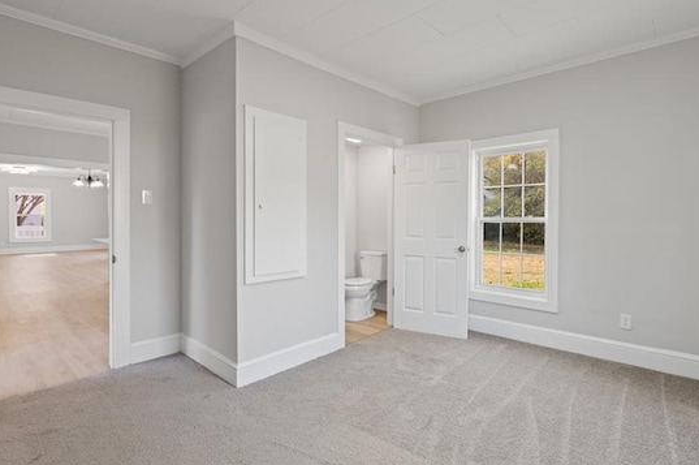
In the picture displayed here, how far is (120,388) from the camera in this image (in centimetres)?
284

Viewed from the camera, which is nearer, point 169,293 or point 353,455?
point 353,455

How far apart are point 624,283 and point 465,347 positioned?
1.46 meters

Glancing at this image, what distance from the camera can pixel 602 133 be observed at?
3.16 m

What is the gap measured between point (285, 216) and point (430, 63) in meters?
1.90

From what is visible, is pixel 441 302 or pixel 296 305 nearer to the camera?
pixel 296 305

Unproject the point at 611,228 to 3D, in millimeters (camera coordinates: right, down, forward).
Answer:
(2245, -34, 3141)

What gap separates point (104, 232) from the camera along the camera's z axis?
46.7 feet

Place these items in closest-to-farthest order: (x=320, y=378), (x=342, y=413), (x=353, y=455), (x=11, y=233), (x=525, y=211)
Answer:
(x=353, y=455) → (x=342, y=413) → (x=320, y=378) → (x=525, y=211) → (x=11, y=233)

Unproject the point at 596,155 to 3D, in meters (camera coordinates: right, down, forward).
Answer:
(2.16, -0.67, 3.20)

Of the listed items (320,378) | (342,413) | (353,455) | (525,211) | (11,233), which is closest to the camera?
(353,455)

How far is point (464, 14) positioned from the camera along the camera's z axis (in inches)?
101

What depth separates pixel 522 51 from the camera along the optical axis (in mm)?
3102

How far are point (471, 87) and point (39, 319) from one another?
551 cm

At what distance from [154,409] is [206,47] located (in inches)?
104

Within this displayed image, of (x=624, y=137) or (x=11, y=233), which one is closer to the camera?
(x=624, y=137)

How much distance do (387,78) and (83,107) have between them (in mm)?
2587

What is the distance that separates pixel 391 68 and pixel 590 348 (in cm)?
310

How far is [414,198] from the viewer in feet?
13.6

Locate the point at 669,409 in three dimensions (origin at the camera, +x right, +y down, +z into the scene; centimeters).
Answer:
(204, 113, 234)

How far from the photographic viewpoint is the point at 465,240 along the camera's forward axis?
3.79 m

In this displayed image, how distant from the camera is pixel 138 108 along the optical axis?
3248mm

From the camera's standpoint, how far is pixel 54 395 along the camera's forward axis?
2759 mm
